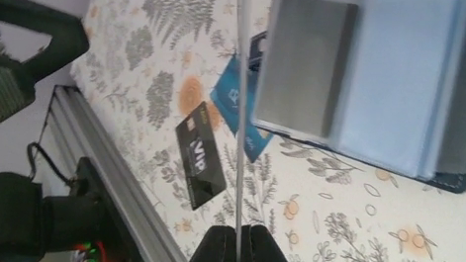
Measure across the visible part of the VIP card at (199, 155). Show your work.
True size ≈ 8.4 cm
Edge pixels: (189, 114), (210, 200)
Apparent size = √((210 - 189)² + (200 - 114)²) = 89 px
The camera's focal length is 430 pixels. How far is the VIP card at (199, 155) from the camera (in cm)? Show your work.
Distance = focal length · true size / apparent size = 430 · 8.4 / 89 = 40.6 cm
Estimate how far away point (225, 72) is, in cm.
37.0
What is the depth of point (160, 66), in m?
0.462
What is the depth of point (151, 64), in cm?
47.6
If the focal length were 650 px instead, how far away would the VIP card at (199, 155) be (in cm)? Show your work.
Distance = focal length · true size / apparent size = 650 · 8.4 / 89 = 61.3 cm
